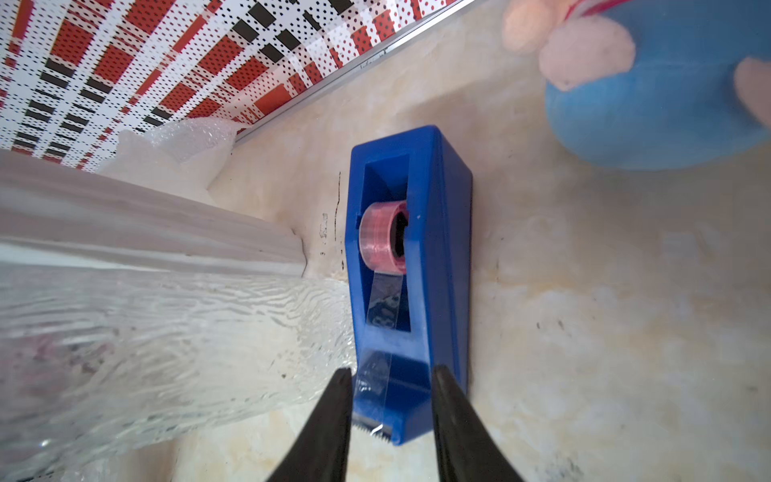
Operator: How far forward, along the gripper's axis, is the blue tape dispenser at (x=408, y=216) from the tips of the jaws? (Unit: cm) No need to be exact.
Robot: 6 cm
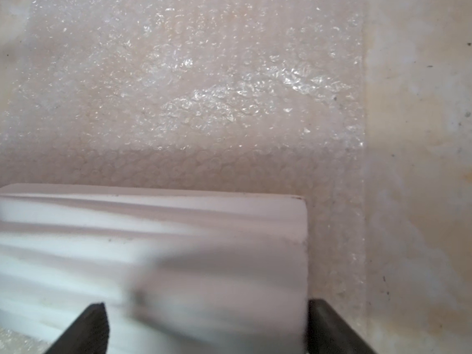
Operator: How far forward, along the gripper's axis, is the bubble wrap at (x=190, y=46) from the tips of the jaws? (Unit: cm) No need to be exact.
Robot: 18 cm
